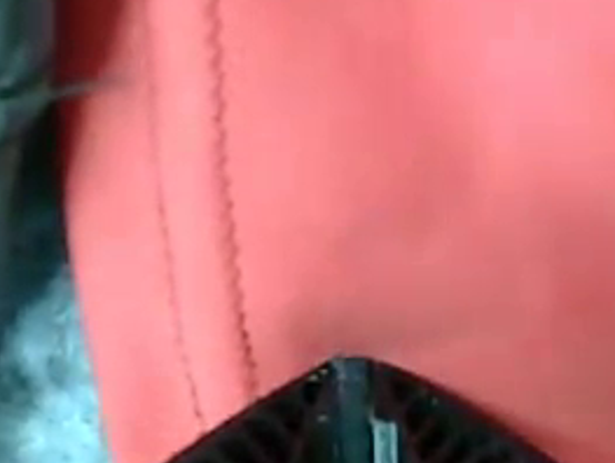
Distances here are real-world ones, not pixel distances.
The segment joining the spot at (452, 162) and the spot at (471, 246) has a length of 0.9 centimeters.
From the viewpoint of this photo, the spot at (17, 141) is 9.7 centimeters away.
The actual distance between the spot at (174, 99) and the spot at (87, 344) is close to 2.9 centimeters.
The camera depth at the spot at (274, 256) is 11.3 centimeters.
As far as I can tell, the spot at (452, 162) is 11.1 centimeters from the camera.
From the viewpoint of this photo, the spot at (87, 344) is 11.7 centimeters away.
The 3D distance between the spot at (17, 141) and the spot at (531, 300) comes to 5.5 centimeters.
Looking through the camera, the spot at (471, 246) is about 11.3 centimeters away.
